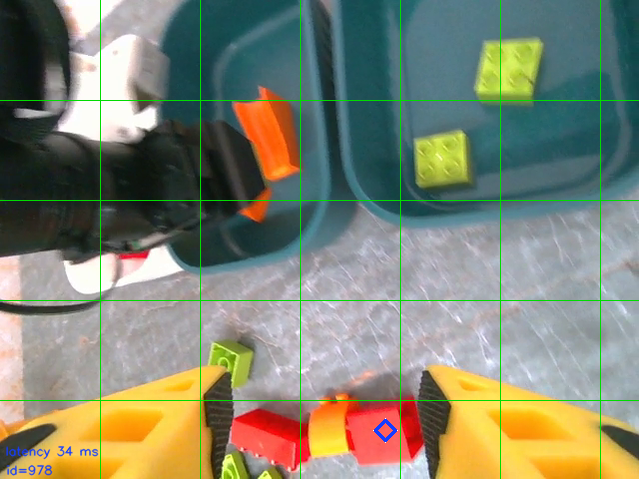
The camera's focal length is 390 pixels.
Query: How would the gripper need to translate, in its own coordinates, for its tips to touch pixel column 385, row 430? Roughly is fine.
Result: 39 mm right, 145 mm down and 98 mm forward in the gripper frame.
